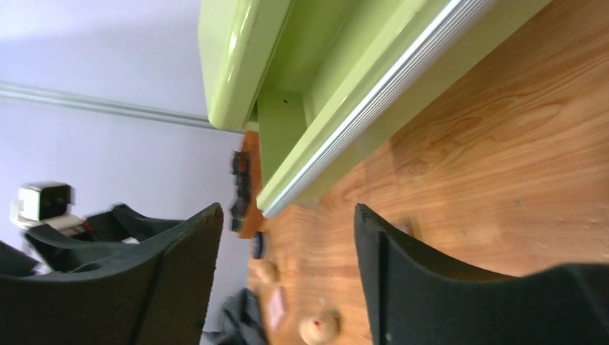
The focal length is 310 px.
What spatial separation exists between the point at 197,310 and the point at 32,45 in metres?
0.818

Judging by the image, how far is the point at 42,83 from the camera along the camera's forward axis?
2.575ft

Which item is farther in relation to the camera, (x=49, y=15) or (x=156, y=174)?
(x=156, y=174)

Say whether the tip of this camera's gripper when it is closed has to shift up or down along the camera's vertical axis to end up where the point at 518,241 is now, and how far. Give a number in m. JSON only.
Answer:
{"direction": "down", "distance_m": 0.024}

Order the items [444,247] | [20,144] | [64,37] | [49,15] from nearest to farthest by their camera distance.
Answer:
1. [444,247]
2. [49,15]
3. [64,37]
4. [20,144]

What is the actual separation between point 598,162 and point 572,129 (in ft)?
0.074

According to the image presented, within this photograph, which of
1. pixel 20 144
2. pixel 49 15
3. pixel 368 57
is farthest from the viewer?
pixel 20 144

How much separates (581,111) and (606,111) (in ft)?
0.035

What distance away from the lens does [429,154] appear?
26.9cm

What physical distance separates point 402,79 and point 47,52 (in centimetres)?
83.5

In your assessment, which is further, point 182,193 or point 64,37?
point 182,193

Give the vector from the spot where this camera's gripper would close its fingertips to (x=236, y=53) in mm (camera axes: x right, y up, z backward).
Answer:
(-43, 107, -81)

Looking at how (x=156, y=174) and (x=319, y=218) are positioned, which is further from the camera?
(x=156, y=174)

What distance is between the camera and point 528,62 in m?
0.195

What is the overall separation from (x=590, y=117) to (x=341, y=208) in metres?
0.276

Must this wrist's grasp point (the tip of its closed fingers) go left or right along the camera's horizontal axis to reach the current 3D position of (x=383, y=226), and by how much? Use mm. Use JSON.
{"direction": "right", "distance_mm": 35}

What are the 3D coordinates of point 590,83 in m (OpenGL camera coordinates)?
(0.154, 0.047, -0.164)

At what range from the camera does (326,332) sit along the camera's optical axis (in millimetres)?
365

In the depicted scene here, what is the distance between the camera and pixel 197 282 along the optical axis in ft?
0.364

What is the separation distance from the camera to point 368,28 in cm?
23.4

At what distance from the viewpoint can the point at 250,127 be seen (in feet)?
1.047

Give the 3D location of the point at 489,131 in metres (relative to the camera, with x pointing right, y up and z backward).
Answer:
(0.132, 0.028, -0.216)

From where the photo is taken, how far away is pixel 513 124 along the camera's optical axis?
0.200m

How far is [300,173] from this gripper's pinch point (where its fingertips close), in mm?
51

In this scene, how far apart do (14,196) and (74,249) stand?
2.149 ft

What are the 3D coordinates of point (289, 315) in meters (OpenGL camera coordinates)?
(-0.021, -0.252, -0.535)

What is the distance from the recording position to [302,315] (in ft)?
1.598
